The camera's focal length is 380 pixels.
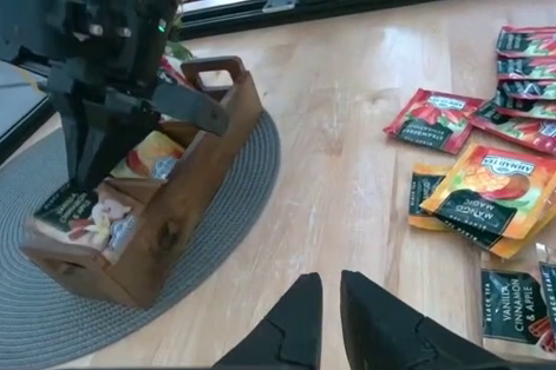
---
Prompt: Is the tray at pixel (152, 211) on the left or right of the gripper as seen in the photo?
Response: left

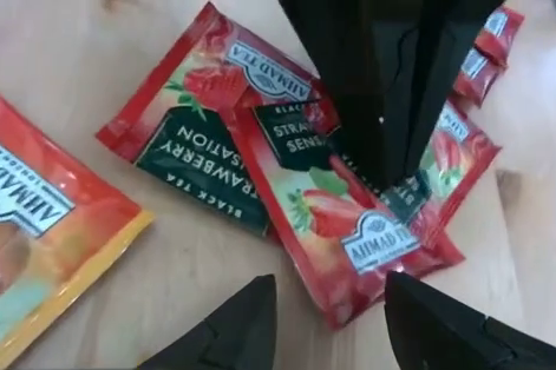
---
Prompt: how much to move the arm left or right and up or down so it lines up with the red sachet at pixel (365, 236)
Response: 1.3 cm right, then 0.8 cm up

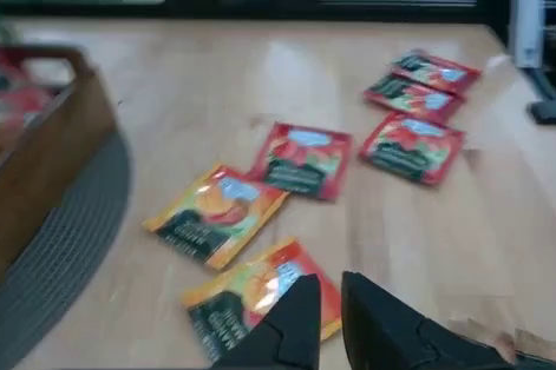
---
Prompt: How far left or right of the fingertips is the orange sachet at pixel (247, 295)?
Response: 3.5 cm left

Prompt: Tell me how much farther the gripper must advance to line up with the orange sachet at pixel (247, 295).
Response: 8.6 cm

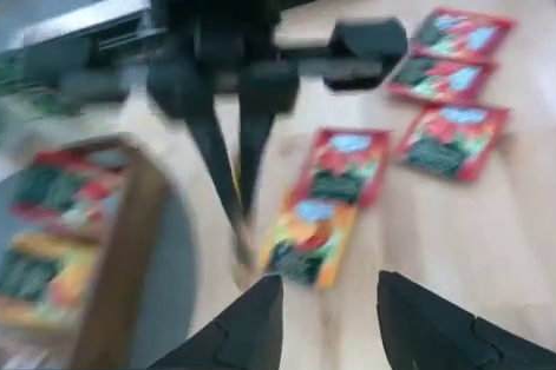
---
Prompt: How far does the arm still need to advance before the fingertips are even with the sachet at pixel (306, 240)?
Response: 17.0 cm

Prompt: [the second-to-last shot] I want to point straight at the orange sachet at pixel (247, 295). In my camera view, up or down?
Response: down

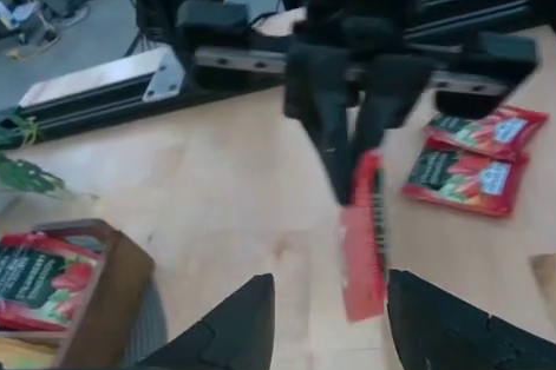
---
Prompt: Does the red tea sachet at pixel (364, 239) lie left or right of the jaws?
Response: right

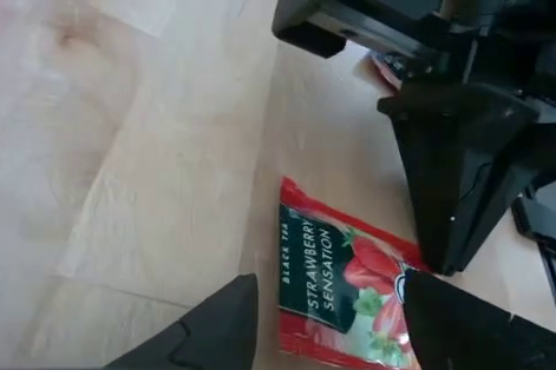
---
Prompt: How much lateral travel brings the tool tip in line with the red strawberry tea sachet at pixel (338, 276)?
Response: 0.4 cm right

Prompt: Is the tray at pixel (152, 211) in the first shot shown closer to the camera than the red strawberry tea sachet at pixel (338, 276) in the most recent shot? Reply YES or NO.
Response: NO

